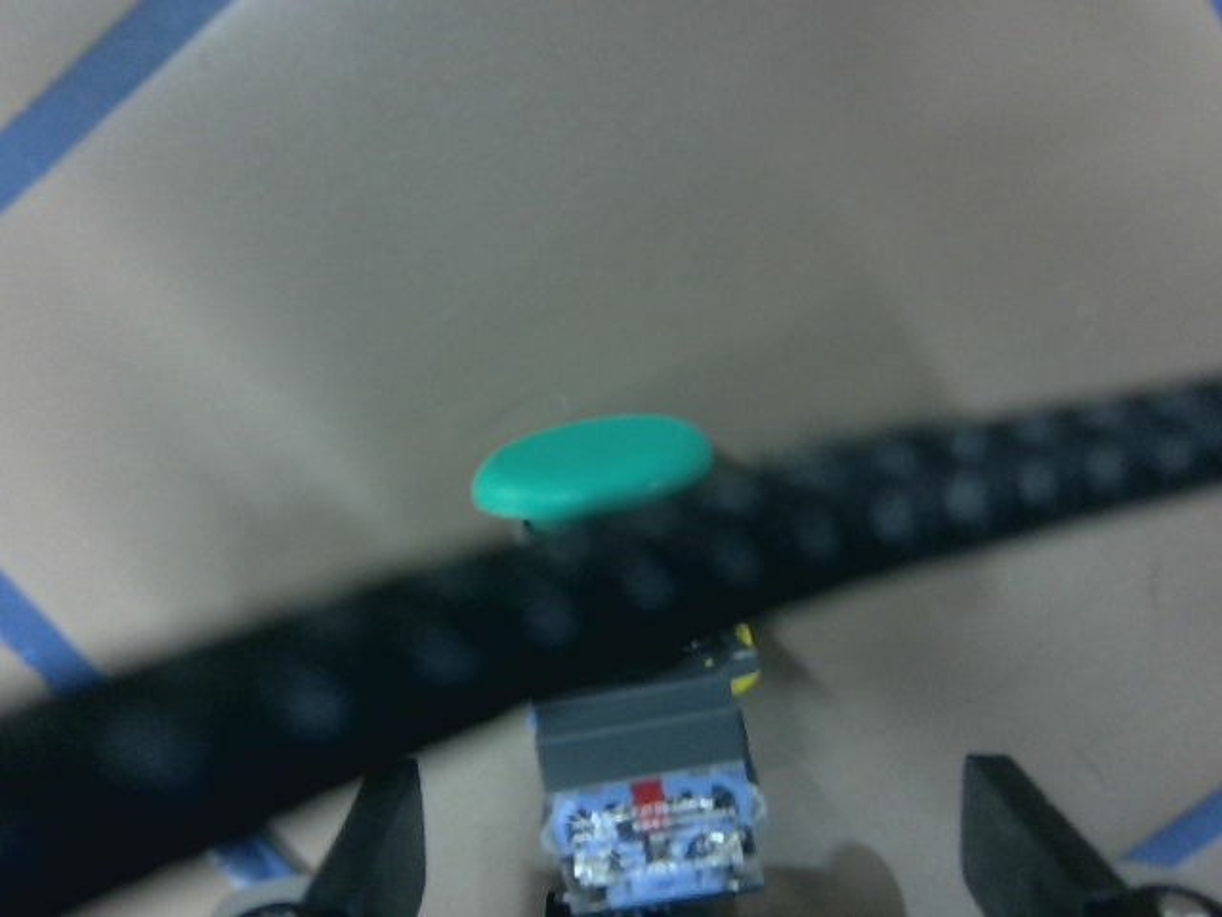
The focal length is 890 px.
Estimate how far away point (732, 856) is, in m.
0.145
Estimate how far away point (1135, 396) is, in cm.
16.5
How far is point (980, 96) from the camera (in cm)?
15.4
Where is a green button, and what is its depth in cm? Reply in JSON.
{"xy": [579, 469], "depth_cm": 14.6}
